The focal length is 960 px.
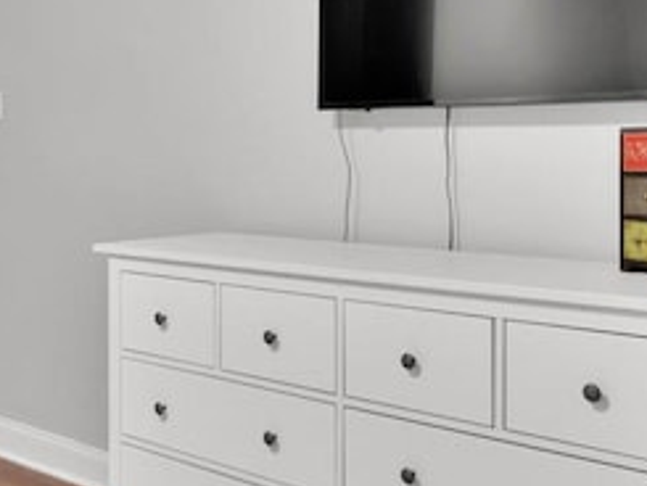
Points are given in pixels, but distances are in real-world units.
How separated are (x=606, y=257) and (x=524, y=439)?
0.57m

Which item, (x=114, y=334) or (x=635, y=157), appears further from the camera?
(x=114, y=334)

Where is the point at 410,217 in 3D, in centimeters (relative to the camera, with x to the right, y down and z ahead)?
(22, -7, 251)

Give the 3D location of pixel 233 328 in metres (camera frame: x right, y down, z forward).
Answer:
(-0.21, 0.19, 2.21)

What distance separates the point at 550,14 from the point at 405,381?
0.90 m

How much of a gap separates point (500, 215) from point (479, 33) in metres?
0.44

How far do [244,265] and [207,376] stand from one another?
0.31 meters

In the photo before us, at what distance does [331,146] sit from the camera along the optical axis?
2.63m

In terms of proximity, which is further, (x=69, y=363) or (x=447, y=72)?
(x=69, y=363)

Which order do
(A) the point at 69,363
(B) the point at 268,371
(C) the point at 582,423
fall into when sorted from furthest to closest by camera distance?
(A) the point at 69,363 > (B) the point at 268,371 > (C) the point at 582,423

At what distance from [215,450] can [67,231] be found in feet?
4.51

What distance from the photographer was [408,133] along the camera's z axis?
2.50 metres

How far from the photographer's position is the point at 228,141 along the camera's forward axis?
2869 mm

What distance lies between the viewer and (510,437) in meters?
1.83

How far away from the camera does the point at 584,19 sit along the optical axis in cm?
215

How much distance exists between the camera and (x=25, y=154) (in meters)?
3.47

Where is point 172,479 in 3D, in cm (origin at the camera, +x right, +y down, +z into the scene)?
(-37, 57, 237)

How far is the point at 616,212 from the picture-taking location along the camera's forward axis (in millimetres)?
2198

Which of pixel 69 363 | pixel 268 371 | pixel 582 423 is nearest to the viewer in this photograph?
pixel 582 423

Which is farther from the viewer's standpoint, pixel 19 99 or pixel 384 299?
pixel 19 99

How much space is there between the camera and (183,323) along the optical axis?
2302 mm

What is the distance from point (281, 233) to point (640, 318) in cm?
127

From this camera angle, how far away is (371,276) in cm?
193
